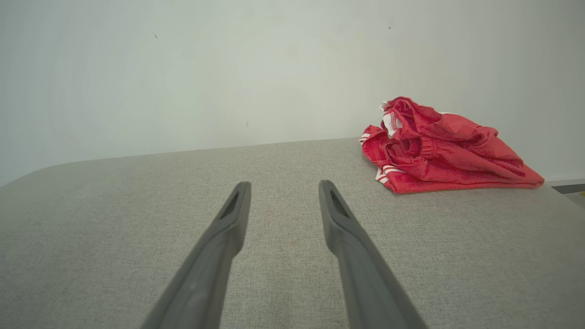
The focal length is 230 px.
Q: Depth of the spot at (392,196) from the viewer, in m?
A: It's 0.281 metres away.
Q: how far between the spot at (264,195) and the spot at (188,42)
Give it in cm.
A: They're about 49.7 centimetres apart.
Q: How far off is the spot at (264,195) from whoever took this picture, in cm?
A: Roughly 30.4 centimetres.
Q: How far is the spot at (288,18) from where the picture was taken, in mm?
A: 521 millimetres from the camera.
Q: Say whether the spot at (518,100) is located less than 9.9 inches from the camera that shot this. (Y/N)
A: N
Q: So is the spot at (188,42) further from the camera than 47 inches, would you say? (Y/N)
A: N
